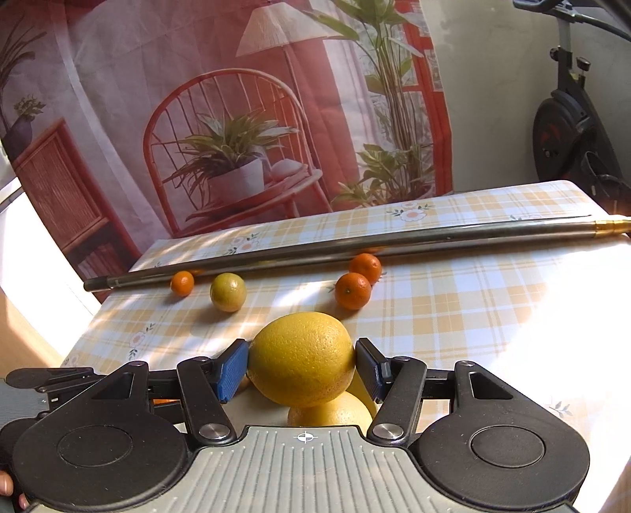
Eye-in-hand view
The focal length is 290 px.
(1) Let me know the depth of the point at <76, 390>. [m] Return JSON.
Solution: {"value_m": 0.17}
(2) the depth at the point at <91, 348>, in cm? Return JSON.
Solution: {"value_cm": 40}
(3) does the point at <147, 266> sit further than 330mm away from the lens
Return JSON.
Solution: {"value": true}
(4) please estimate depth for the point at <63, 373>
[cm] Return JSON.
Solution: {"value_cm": 18}
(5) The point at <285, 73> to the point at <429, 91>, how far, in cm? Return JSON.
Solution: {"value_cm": 47}
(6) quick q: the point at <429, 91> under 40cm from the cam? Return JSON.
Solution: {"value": false}
